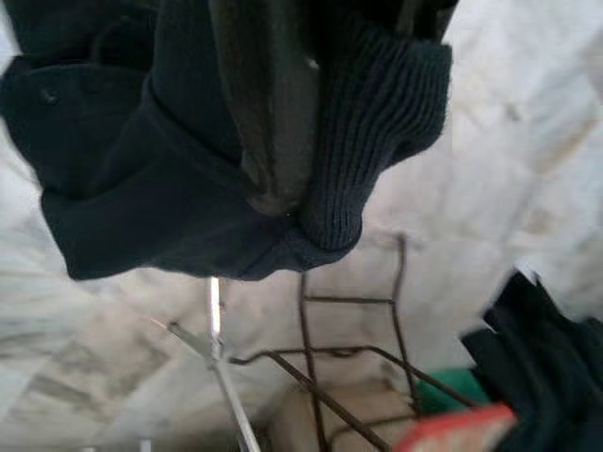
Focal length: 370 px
Need depth of the spot at pixel (x=530, y=155) from the camera.
131.2 cm

What distance is the spot at pixel (x=382, y=256) from the camera at?
127.3 cm

How far from the camera would you say the spot at pixel (x=279, y=153) is?
7.2 cm

Tell me the distance from the viewpoint to the spot at pixel (x=339, y=87).
7.0 cm

What's the distance to the spot at pixel (x=486, y=169) from the camera position?
125.4 cm

